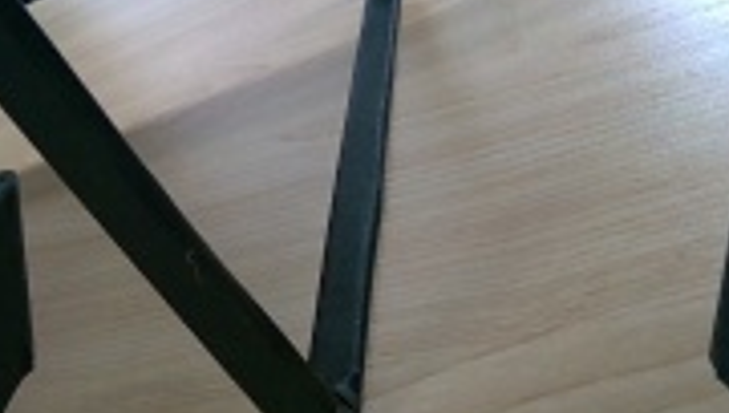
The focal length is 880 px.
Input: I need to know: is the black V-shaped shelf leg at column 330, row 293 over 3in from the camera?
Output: yes
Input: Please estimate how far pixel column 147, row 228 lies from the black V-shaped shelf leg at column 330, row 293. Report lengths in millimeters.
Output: 71
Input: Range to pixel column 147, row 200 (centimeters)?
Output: 13.0
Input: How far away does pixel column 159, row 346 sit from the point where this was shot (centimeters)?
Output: 21.6
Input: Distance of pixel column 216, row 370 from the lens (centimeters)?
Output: 19.9
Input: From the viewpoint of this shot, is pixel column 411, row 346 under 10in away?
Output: yes
